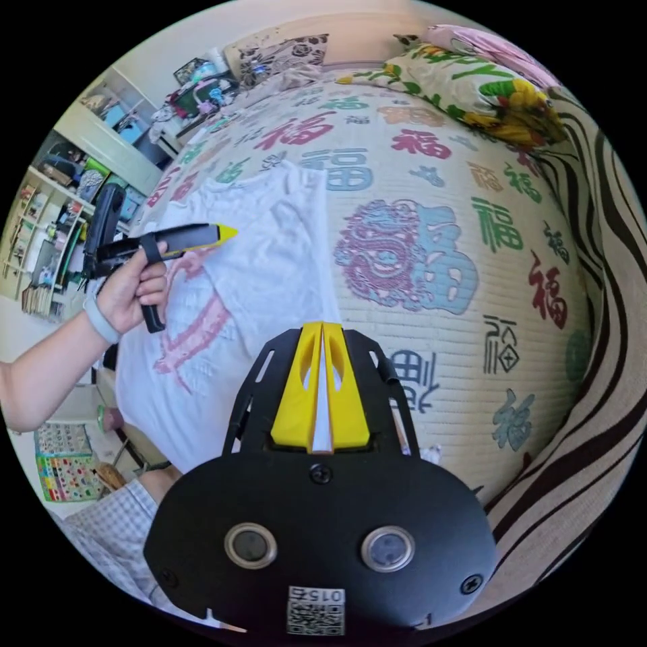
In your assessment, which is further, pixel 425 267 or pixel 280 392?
pixel 425 267

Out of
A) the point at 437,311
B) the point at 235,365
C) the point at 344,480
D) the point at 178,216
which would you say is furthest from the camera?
the point at 178,216

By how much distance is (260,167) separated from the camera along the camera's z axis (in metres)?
0.30

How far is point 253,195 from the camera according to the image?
28.5cm

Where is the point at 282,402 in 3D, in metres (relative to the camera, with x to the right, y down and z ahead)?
(-0.016, 0.029, 0.070)

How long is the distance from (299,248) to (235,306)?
12.1 cm

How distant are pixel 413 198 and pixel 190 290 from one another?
15.38 inches

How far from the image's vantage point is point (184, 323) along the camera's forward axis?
0.28 metres

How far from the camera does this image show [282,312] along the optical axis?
0.23m

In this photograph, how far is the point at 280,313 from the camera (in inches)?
9.17

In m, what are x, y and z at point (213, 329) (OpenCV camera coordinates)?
(-0.162, 0.002, 0.257)

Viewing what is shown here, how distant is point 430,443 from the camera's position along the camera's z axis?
170mm

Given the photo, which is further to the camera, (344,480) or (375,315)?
(375,315)

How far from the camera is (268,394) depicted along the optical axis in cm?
7.3

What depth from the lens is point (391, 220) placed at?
0.22 m

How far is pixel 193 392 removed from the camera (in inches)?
9.96

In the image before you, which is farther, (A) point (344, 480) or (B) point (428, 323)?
(B) point (428, 323)

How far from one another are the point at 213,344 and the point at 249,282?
0.343 feet

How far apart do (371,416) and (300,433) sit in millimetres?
26

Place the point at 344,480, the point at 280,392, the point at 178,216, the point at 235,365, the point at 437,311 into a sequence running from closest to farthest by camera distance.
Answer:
the point at 344,480
the point at 280,392
the point at 437,311
the point at 235,365
the point at 178,216

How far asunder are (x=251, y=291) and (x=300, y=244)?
0.304 feet

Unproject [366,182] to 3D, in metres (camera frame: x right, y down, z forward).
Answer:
(0.067, -0.224, 0.238)

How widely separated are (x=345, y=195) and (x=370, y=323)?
194 millimetres
